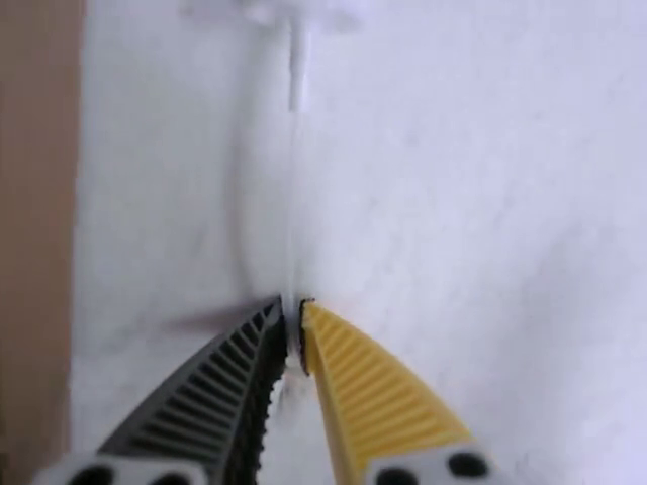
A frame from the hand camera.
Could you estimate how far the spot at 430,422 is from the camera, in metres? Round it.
Approximately 0.09 metres.
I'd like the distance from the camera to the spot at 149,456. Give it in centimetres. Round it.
Approximately 8 centimetres.
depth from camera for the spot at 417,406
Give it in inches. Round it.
Approximately 4 inches.
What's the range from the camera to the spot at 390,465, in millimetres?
Approximately 78 millimetres.
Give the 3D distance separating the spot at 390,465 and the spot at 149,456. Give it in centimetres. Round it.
Approximately 4 centimetres.
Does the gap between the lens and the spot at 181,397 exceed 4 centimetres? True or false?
True.
